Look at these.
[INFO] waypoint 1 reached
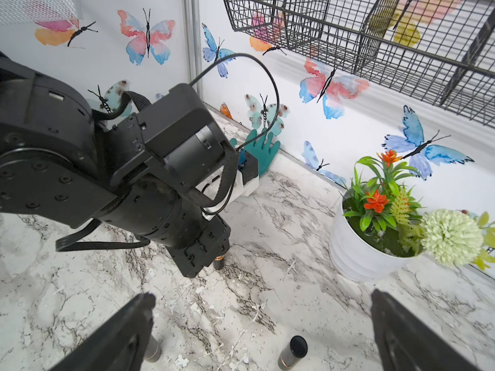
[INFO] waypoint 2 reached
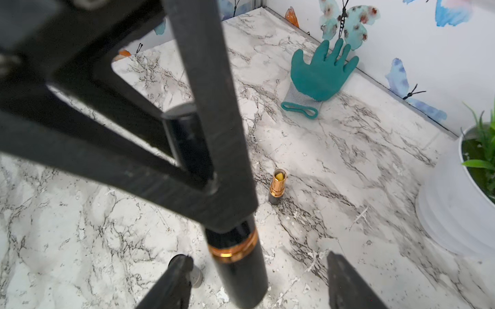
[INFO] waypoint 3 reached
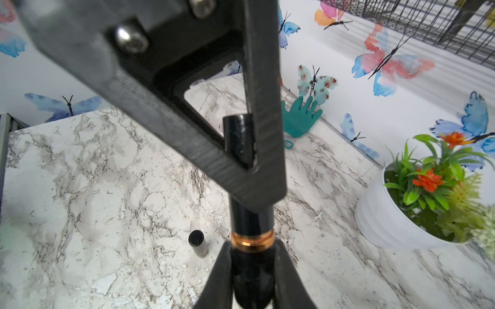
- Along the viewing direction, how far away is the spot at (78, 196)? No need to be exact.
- Approximately 31 centimeters.
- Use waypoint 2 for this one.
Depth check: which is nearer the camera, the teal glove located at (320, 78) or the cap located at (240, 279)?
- The cap.
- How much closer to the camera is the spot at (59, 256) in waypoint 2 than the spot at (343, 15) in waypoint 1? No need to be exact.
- 9 centimeters.
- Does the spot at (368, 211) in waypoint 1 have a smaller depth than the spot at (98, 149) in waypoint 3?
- Yes.
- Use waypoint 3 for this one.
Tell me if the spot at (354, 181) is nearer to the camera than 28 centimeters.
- No.
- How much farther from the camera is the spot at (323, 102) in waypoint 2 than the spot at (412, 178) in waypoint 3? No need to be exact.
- 17 centimeters.
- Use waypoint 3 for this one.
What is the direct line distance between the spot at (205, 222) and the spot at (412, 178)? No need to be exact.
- Approximately 33 centimeters.
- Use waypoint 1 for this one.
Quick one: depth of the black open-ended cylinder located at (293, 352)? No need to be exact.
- Approximately 24 centimeters.
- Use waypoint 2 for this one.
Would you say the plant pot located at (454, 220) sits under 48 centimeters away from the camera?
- Yes.
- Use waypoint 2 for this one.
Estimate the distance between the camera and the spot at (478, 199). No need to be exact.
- Approximately 21 centimeters.
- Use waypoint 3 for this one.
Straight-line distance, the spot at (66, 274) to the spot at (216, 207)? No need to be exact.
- Approximately 23 centimeters.
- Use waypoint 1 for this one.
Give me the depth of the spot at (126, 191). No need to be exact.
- Approximately 16 centimeters.
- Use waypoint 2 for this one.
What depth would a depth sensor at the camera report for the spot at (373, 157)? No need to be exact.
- Approximately 36 centimeters.
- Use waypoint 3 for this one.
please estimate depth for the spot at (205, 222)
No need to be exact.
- Approximately 31 centimeters.
